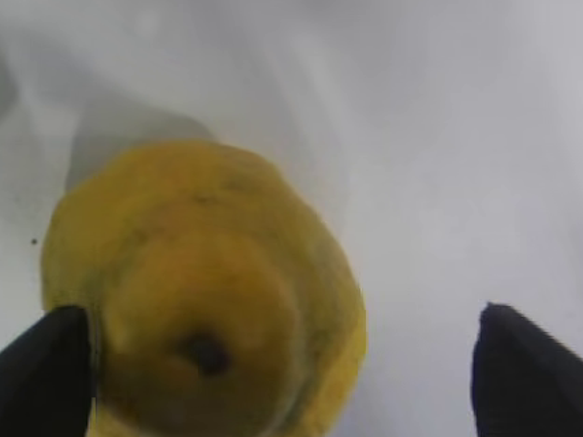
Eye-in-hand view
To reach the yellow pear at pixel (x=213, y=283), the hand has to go left.
